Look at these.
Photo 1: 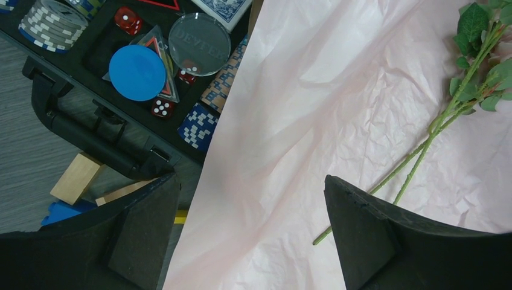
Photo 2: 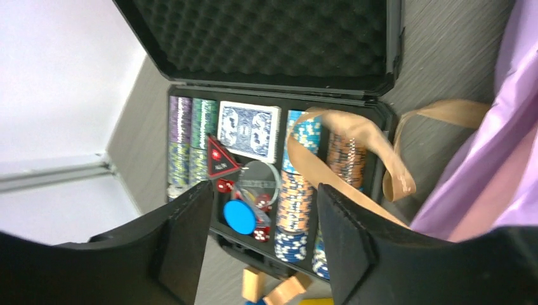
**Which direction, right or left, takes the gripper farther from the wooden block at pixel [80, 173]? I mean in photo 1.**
Right.

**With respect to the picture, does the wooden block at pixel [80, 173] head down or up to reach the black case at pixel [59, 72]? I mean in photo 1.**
Up.

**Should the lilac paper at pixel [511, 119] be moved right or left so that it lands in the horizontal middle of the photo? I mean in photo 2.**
Left.

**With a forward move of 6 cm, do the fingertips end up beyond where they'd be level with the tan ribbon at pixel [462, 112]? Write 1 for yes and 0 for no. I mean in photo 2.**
0

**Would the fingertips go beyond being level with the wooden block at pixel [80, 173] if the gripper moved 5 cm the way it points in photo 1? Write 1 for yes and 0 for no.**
0

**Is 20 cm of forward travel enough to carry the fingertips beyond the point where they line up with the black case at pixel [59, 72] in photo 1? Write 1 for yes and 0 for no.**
1

